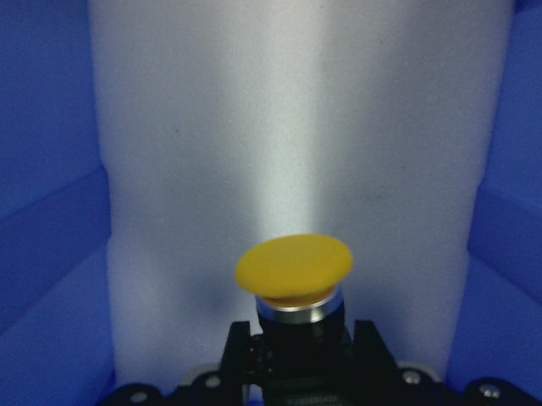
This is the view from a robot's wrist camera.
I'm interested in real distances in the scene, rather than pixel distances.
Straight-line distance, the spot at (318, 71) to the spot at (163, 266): 115 millimetres.
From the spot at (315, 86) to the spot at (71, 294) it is 131 millimetres.
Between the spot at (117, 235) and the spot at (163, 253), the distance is 23 millimetres.
